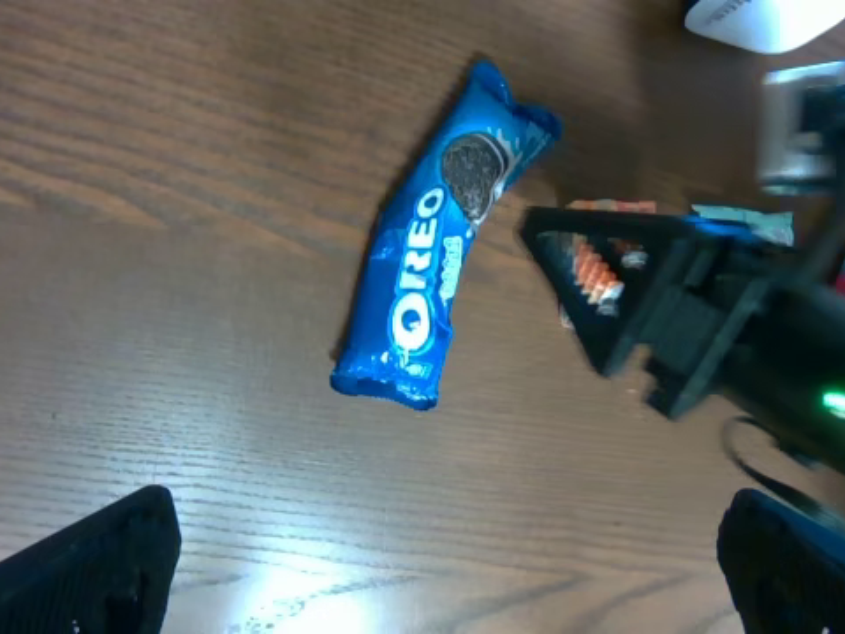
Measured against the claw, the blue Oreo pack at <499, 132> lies right.
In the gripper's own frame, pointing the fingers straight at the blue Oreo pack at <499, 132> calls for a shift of 1.1 inches right and 1.1 inches up.
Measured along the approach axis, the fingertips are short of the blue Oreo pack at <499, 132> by 9.6 inches.
